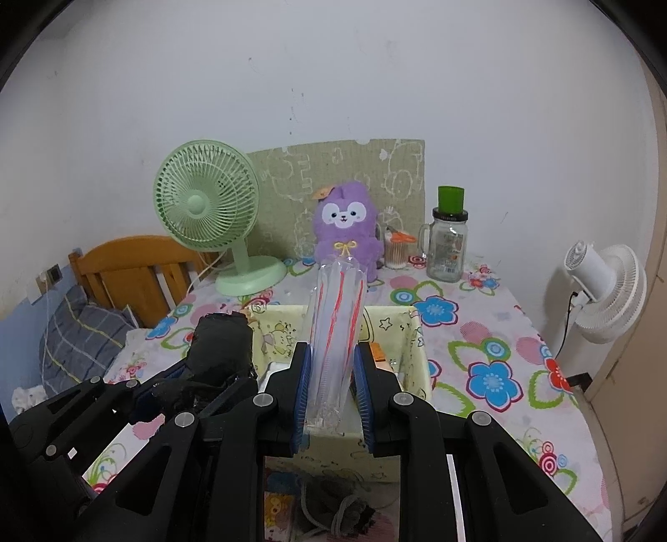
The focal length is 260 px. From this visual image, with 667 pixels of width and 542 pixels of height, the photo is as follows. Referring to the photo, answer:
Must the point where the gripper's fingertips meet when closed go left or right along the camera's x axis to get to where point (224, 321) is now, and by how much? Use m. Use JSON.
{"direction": "left", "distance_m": 0.063}

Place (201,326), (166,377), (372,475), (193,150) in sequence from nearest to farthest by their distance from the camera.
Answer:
(166,377)
(201,326)
(372,475)
(193,150)

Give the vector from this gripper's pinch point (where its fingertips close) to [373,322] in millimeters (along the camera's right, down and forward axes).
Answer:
(44, 2, 140)

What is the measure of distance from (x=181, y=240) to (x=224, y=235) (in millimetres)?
98

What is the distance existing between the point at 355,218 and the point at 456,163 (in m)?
0.283

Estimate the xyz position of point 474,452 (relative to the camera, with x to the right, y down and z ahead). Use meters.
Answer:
(0.041, 0.047, 0.053)

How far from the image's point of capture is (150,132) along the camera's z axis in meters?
0.515

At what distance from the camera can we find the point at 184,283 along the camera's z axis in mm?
725

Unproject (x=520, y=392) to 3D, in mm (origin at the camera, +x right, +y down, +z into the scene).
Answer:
(237, 133, 236)

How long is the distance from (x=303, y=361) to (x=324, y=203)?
473mm

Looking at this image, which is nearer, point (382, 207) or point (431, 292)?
point (431, 292)

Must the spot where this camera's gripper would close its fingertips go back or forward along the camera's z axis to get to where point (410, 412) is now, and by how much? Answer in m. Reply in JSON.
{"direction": "back", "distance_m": 0.059}

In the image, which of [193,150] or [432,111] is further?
[432,111]

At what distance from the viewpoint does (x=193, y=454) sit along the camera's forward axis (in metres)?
0.054

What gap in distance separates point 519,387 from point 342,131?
22.83 inches

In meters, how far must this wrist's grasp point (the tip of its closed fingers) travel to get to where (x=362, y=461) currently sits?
0.097

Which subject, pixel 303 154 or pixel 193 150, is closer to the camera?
pixel 193 150

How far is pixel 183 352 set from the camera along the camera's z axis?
36.7cm

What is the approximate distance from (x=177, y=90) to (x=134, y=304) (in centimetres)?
79.8

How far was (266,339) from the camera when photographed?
306mm

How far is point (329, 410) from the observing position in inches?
4.59

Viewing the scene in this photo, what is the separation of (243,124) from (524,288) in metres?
0.893

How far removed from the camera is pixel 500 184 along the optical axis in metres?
0.494

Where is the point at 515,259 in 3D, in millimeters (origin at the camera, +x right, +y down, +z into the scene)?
(507, -73, 576)

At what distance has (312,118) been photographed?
1.610 ft

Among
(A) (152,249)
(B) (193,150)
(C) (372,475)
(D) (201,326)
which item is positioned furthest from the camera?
(A) (152,249)

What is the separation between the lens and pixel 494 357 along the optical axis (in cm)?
29.6
